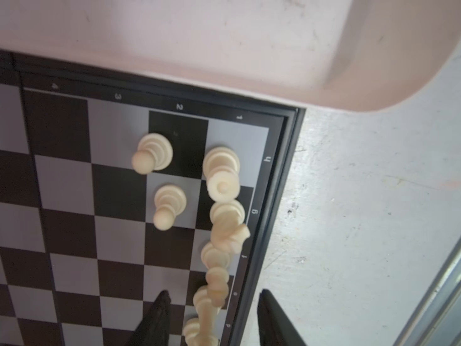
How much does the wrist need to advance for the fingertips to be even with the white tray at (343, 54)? 5.6 centimeters.
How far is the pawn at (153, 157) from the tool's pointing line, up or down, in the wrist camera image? 6.0 centimeters up.
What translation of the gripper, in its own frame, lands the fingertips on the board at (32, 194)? 9.2 centimeters to the left, 3.6 centimeters up and 3.6 centimeters forward.
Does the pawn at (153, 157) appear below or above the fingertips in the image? Above.
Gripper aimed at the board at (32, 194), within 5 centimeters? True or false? False.
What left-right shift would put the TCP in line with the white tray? 6.5 centimeters to the right.
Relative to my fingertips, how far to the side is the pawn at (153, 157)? 2.2 centimeters to the left.
